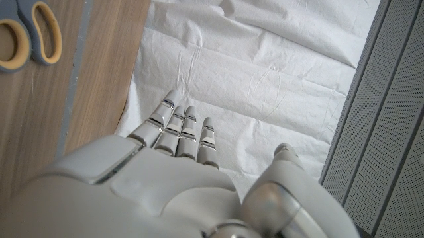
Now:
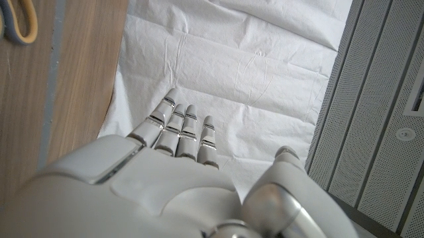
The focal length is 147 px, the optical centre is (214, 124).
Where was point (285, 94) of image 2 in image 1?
[299, 110]
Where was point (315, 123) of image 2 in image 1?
[329, 143]
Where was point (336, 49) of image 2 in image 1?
[355, 67]
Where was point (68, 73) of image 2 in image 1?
[86, 86]
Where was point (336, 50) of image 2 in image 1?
[355, 67]
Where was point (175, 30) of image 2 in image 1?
[189, 44]
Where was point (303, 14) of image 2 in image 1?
[321, 30]
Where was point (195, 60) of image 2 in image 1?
[207, 73]
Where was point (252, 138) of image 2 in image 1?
[261, 154]
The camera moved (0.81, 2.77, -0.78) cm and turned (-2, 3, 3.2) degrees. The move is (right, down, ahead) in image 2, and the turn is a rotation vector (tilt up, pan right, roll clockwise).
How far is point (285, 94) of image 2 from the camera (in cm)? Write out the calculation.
In image 1: (299, 110)
Lens distortion: small
With the camera's turn undone = (299, 110) rotated by (2, -3, -3.2) degrees = (288, 101)
Shift in y = 101 - 94 = 7 px, too small to triangulate
Depth by eye ≈ 65.9 cm
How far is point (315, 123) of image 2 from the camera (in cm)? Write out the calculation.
In image 1: (329, 143)
Lens distortion: small
With the camera's turn undone = (329, 143) rotated by (2, -3, -3.2) degrees = (317, 131)
Shift in y = 131 - 123 = 8 px, too small to triangulate
Depth by eye ≈ 72.4 cm
